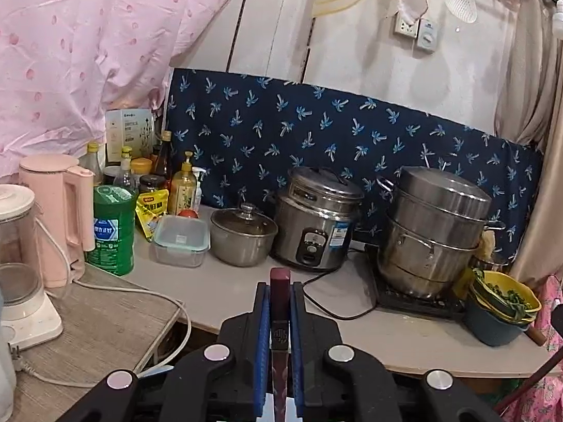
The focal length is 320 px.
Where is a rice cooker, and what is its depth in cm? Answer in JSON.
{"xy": [317, 214], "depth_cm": 83.5}
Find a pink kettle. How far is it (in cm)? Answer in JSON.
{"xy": [61, 186], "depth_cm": 47.1}
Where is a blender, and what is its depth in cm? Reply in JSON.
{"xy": [13, 228], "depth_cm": 34.5}
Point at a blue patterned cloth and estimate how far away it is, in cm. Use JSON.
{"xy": [248, 128], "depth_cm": 108.7}
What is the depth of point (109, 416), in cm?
4.7
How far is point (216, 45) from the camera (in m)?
1.099
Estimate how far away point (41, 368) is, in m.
0.331
